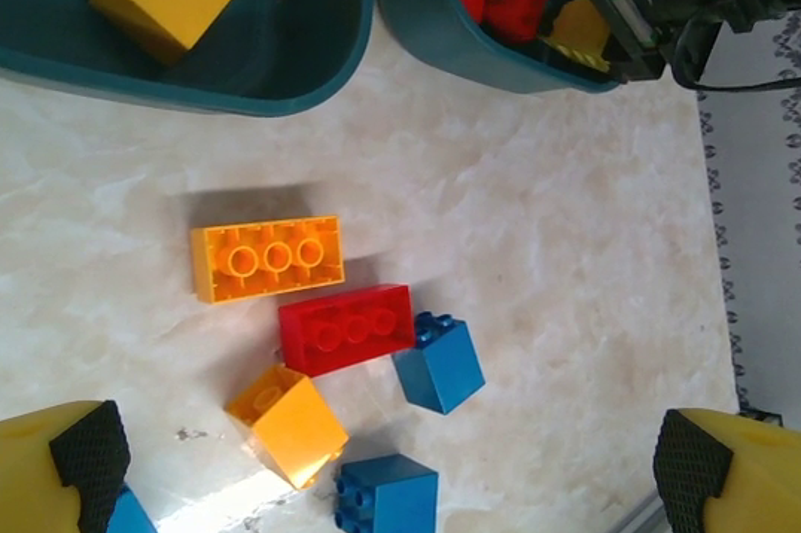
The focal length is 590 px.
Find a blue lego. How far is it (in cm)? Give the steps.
Pixel: (387, 498)
Opposite edges: (337, 503), (436, 503)
Size in the image = 436 − 337 = 99 px
Physical size ≈ 5.0 cm
Depth = focal length × physical size / size in the image = 590 × 5.0 / 99 = 29.8 cm
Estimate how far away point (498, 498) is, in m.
0.361
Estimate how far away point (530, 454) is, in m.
0.379
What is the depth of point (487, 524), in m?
0.355
